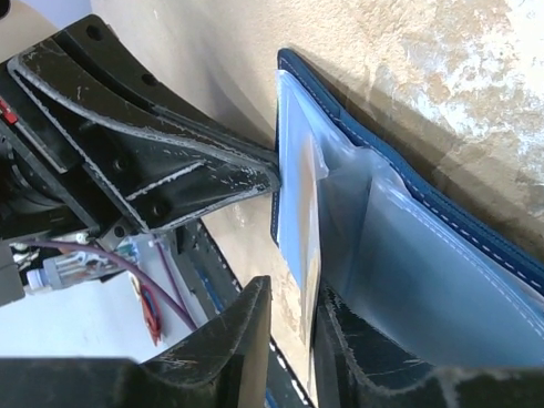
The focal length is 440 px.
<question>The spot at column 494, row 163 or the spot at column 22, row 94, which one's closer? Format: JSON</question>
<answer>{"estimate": "spot at column 494, row 163"}</answer>
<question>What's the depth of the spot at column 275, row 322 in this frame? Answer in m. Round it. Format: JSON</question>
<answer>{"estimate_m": 0.28}</answer>
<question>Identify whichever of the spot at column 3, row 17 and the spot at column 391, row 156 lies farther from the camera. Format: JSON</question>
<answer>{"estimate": "spot at column 3, row 17"}</answer>
